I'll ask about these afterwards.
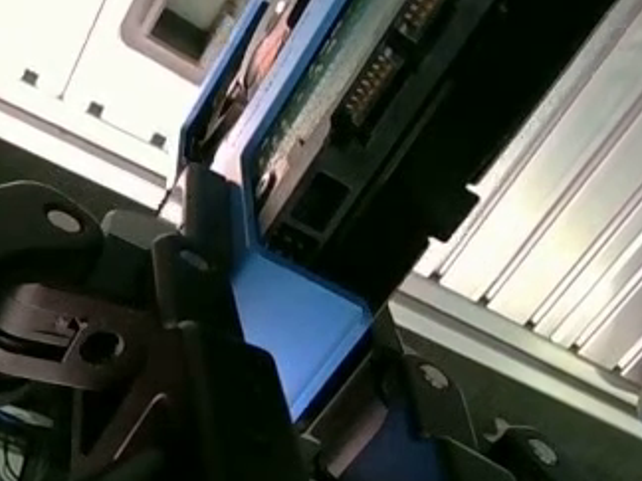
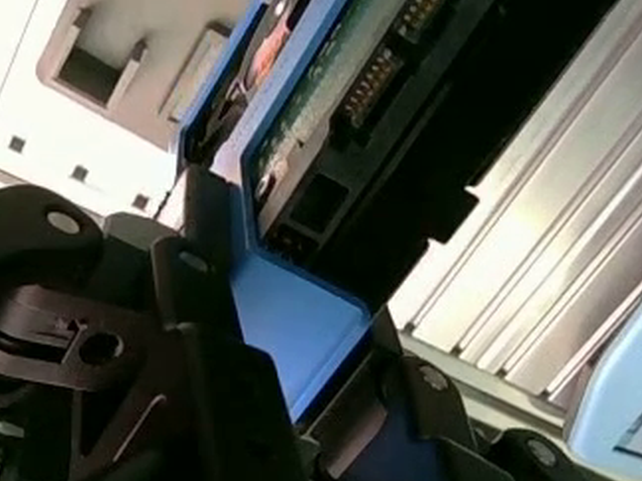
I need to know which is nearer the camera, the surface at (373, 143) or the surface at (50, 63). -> the surface at (373, 143)
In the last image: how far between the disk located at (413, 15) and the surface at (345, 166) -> 25 mm
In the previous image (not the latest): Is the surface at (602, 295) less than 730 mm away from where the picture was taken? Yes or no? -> yes
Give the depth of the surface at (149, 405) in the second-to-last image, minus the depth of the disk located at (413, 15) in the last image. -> -29 mm
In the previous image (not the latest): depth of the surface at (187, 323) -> 97 mm
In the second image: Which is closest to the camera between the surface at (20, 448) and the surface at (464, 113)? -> the surface at (464, 113)
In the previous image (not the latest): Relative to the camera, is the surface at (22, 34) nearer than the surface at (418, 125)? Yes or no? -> no
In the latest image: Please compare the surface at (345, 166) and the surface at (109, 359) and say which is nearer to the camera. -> the surface at (109, 359)
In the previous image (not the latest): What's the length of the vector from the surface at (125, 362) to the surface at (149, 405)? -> 19 mm
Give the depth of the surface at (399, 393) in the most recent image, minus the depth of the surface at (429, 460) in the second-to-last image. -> 20 mm
